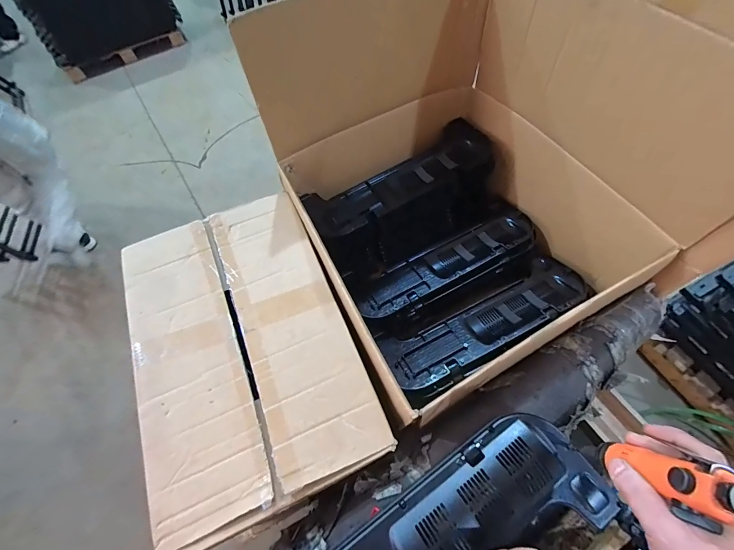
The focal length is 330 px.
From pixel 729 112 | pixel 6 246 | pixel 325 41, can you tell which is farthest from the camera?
pixel 6 246

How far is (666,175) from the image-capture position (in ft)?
1.800

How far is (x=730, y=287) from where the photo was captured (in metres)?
1.073

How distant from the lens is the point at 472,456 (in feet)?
1.526

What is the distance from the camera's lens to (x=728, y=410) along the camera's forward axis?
117.4 cm

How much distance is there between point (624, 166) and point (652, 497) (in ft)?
1.794

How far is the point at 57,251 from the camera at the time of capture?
4.945 ft

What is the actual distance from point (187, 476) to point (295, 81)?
2.180 feet

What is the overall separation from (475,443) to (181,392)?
18.03 inches

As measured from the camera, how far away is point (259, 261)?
0.637 m

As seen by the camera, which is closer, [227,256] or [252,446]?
[252,446]

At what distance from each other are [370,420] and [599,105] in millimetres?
665

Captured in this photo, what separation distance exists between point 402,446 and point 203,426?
12.22 inches

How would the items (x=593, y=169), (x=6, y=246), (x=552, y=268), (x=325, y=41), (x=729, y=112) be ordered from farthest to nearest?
(x=6, y=246) > (x=552, y=268) > (x=593, y=169) > (x=325, y=41) > (x=729, y=112)

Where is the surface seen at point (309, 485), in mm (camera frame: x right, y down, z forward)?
(-78, 286, 452)

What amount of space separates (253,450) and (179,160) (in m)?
1.951

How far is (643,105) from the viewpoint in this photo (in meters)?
0.533

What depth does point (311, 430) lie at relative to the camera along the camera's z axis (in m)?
0.494

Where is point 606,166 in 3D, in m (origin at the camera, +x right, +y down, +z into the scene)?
(0.456, -0.207, 0.635)

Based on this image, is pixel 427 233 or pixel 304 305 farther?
pixel 427 233

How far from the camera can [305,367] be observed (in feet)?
1.760

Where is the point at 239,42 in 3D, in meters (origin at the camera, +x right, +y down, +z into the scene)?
(-0.190, -0.347, 0.497)
